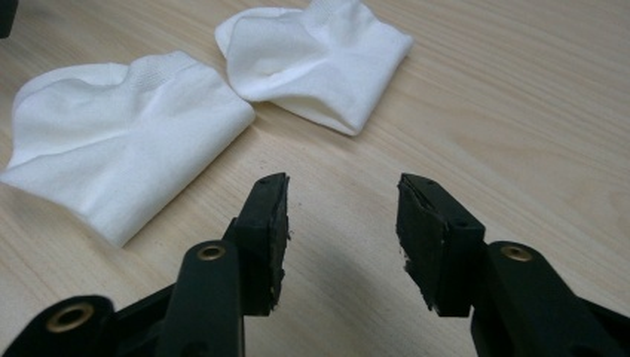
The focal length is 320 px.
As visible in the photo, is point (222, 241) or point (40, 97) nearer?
point (222, 241)

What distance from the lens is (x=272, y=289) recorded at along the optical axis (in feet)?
0.244

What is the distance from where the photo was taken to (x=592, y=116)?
180 millimetres

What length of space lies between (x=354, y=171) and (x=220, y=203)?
6.2cm

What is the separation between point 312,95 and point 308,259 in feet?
0.238

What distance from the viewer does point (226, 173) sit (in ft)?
0.486

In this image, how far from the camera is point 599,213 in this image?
5.84 inches

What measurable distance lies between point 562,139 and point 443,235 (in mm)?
148

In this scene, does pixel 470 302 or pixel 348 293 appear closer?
pixel 470 302

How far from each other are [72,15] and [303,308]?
0.735 feet

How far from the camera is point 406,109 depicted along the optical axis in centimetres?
17.4

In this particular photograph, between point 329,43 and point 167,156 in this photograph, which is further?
point 329,43

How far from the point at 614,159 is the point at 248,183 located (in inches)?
7.29

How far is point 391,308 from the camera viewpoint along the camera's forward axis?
122 mm

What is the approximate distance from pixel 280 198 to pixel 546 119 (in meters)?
0.169

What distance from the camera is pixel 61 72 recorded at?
163mm

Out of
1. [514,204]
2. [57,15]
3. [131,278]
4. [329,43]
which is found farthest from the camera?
[57,15]

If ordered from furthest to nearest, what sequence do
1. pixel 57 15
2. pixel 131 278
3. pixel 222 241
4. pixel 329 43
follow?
pixel 57 15
pixel 329 43
pixel 131 278
pixel 222 241

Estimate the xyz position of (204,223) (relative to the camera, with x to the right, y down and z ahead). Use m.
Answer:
(-0.046, 0.019, 0.135)

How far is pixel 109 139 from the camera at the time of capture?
139mm

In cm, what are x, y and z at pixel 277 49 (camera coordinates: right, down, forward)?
(-1.9, -6.4, 16.0)

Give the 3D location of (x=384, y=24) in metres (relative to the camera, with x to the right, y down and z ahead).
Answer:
(0.040, -0.088, 0.185)

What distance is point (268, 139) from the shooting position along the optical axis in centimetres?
15.9
